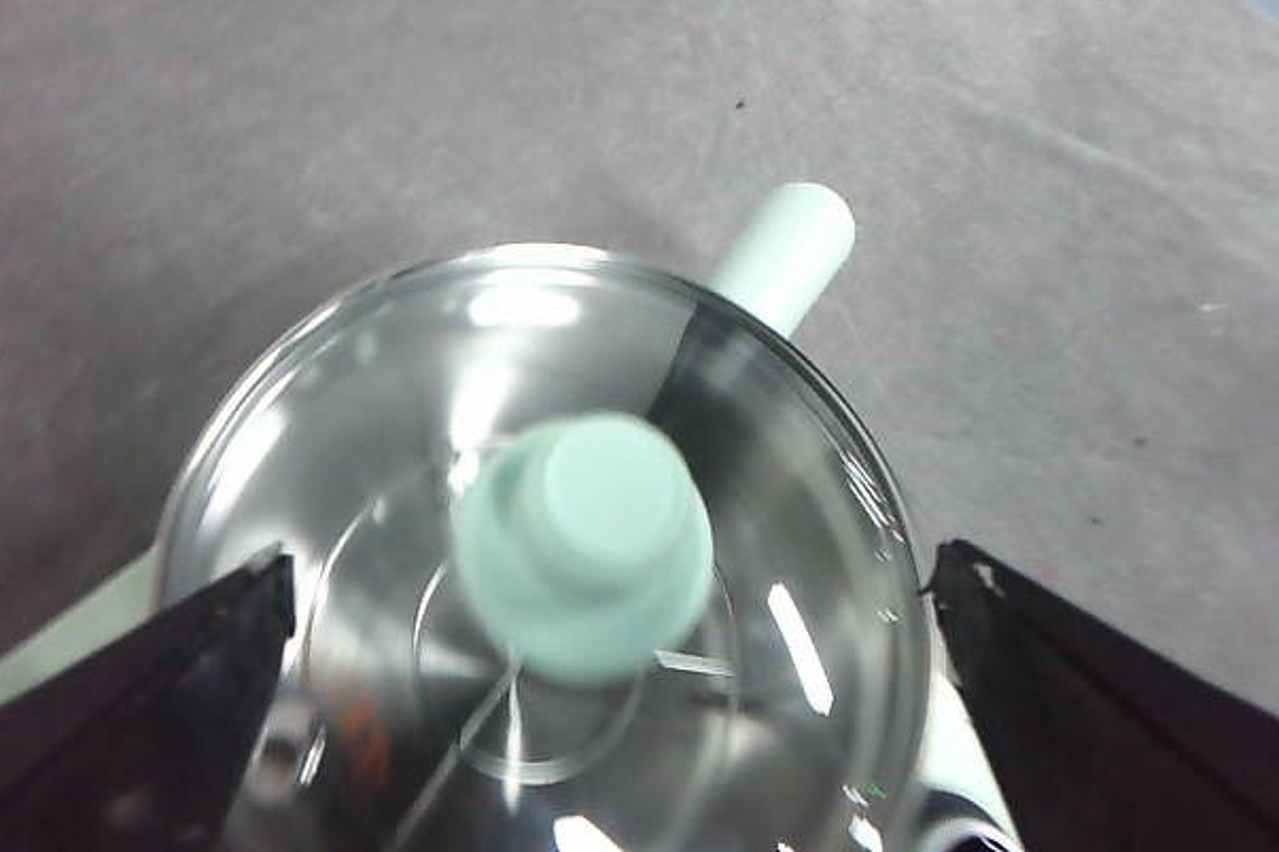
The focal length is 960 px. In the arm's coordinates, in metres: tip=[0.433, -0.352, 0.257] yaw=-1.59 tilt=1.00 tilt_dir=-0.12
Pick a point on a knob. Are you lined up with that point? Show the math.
Knob: at (584, 545)
Where the gripper would land if lowered straight down: (550, 756)
Error right in the picture ≈ -0.001 m
Error up in the picture ≈ 0.020 m
Picture right, in the arm's axes = (cos(yaw), sin(yaw)) = (cos(-1.59), sin(-1.59)) = (-0.019, -1.000)
Picture up, in the arm's axes = (-sin(yaw), cos(yaw)) = (1.000, -0.019)
Move = error right × picture right + error up × picture up = -0.001 × (-0.019, -1.000) + 0.020 × (1.000, -0.019) = (0.020, 0.001) m
Goal = tip + move = (0.433, -0.352) + (0.020, 0.001) = (0.453, -0.351) m
Distance to move = √(0.020² + 0.001²) = 0.02002 m
Lined up (within 0.02 m)? 0.02002 ≥ 0.02, so no
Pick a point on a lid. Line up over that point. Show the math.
Lid: at (539, 558)
Where the gripper would land if lowered straight down: (550, 756)
Error right in the picture ≈ -0.007 m
Error up in the picture ≈ 0.020 m
Picture right, in the arm's axes = (cos(yaw), sin(yaw)) = (cos(-1.59), sin(-1.59)) = (-0.019, -1.000)
Picture up, in the arm's axes = (-sin(yaw), cos(yaw)) = (1.000, -0.019)
Move = error right × picture right + error up × picture up = -0.007 × (-0.019, -1.000) + 0.020 × (1.000, -0.019) = (0.020, 0.007) m
Goal = tip + move = (0.433, -0.352) + (0.020, 0.007) = (0.453, -0.345) m
Distance to move = √(0.020² + 0.007²) = 0.021 m
Lined up to begin with (within 0.02 m)? 0.021 ≥ 0.02, so no
